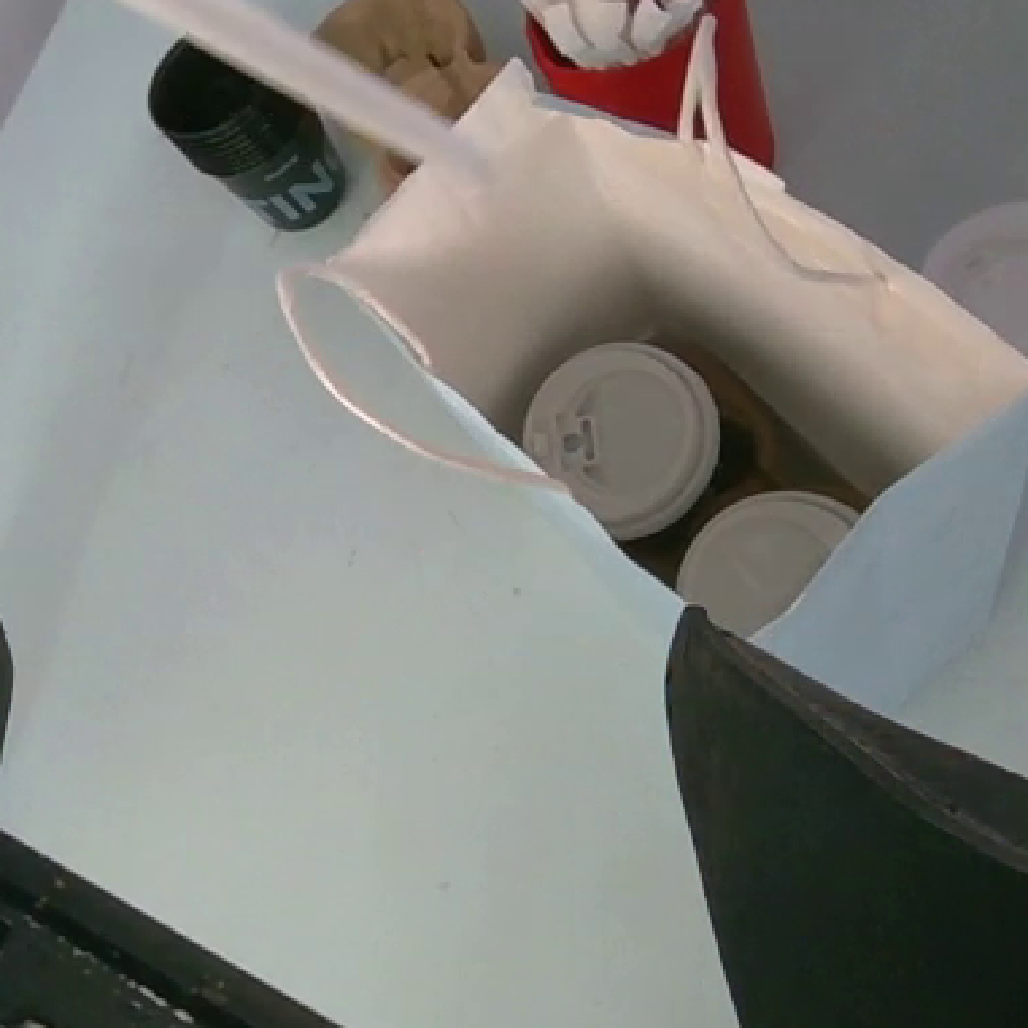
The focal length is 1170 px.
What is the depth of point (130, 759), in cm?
71.9
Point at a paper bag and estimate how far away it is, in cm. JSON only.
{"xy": [600, 236], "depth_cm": 51.2}
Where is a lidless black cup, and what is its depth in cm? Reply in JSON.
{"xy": [254, 128], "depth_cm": 68.9}
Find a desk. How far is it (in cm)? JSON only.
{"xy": [273, 670], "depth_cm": 69.6}
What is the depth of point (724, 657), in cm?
12.7
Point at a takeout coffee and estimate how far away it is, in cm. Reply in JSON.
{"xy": [621, 435], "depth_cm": 53.0}
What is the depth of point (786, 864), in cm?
10.8
